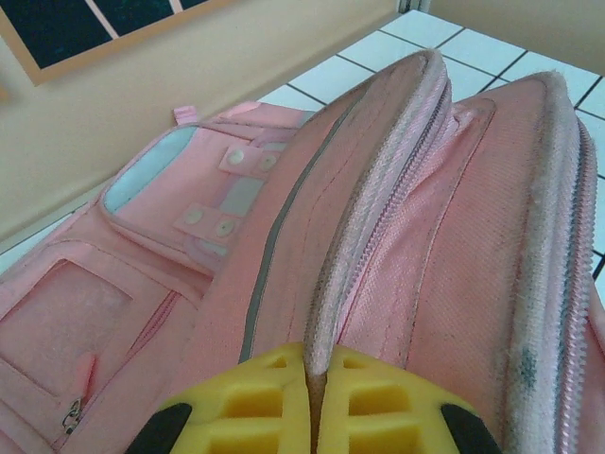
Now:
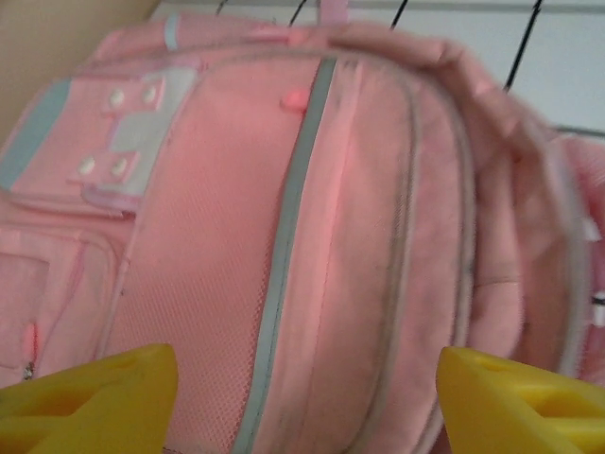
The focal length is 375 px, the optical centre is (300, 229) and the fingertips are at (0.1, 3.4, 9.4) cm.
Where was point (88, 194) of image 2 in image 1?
[189, 245]
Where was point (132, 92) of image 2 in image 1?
[252, 155]
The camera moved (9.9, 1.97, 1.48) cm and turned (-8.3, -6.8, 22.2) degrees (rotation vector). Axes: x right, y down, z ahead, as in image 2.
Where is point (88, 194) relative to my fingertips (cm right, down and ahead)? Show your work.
Same point in image 1: (189, 245)
Lens distortion: small
Corrected for the turn = (189, 245) rotated by (8.3, 6.8, -22.2) degrees = (239, 223)
Disparity in x = 239 - 88 = 151 px
Pixels from centre = 239 - 300 = -61 px
Depth = (focal length * move right - pixels from centre * move ahead) / disparity = (375 * 9.9 - (-61) * 1.48) / 151 = (3712.5 - (-90.28)) / 151 = 3802.78 / 151 = 25.2 cm
Right of the camera ~ -14.4 cm
Down from the camera ~ -2.4 cm
From the fingertips = (right, down, depth) - fingertips = (-14.4, -2.4, 25.2) - (0.1, 3.4, 9.4) = (-14.5, -5.8, 15.8) cm
If I closed now, would that point be between the fingertips? no
